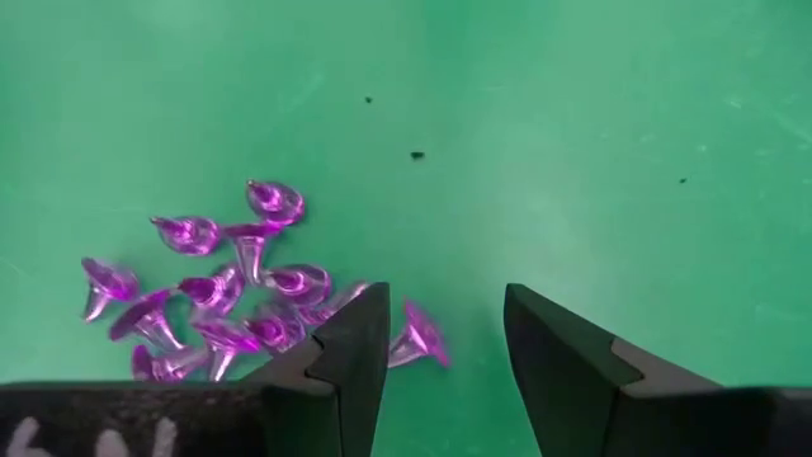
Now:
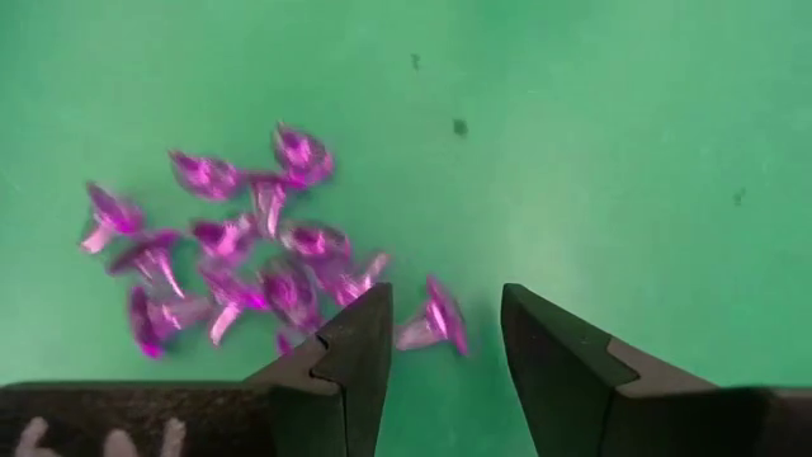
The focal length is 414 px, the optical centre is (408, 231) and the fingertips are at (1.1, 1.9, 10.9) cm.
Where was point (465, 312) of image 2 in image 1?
[445, 329]
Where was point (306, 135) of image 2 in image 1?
[276, 184]
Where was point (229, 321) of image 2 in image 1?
[225, 365]
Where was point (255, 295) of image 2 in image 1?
[247, 338]
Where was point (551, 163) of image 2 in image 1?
[513, 174]
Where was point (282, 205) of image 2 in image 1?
[263, 251]
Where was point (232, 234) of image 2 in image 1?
[220, 285]
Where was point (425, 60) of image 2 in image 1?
[379, 96]
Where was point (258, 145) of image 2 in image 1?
[232, 200]
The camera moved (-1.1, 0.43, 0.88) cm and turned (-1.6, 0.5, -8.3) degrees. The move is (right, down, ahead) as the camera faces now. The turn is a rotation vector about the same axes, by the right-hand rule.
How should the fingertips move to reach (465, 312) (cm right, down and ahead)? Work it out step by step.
Match in image 1: (445, 329)
Lens distortion: small
Without the rotation = (445, 329) rotated by (1.6, -0.5, 8.3) degrees = (428, 321)
Disparity in x = 428 - 465 = -37 px
Pixels from centre = 428 - 408 = 20 px
Depth = (focal length · move right - pixels from centre · move ahead) / disparity = (414 · (-1.1) - 20 · 0.88) / (-37) = (-455.4 - 17.6) / (-37) = -473 / (-37) = 12.8 cm
Right of the camera = (x - centre x) · depth / focal length = (465 - 408) · 12.8 / 414 = 1.8 cm
Down from the camera = (y - centre y) · depth / focal length = (312 - 231) · 12.8 / 414 = 2.5 cm
Offset = (right, down, depth) - fingertips = (1.8, 2.5, 12.8) - (1.1, 1.9, 10.9) = (0.7, 0.6, 1.9) cm
Would the fingertips close on that exact spot? no
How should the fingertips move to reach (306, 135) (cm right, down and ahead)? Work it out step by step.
Match in image 1: (276, 184)
Lens distortion: small
Without the rotation = (276, 184) rotated by (1.6, -0.5, 8.3) degrees = (281, 153)
Disparity in x = 281 - 306 = -25 px
Pixels from centre = 281 - 408 = -127 px
Depth = (focal length · move right - pixels from centre · move ahead) / disparity = (414 · (-1.1) - (-127) · 0.88) / (-25) = (-455.4 - (-111.76)) / (-25) = -343.64 / (-25) = 13.7 cm
Right of the camera = (x - centre x) · depth / focal length = (306 - 408) · 13.7 / 414 = -3.4 cm
Down from the camera = (y - centre y) · depth / focal length = (135 - 231) · 13.7 / 414 = -3.2 cm
Offset = (right, down, depth) - fingertips = (-3.4, -3.2, 13.7) - (1.1, 1.9, 10.9) = (-4.5, -5.1, 2.8) cm
Would the fingertips close on that exact spot? no
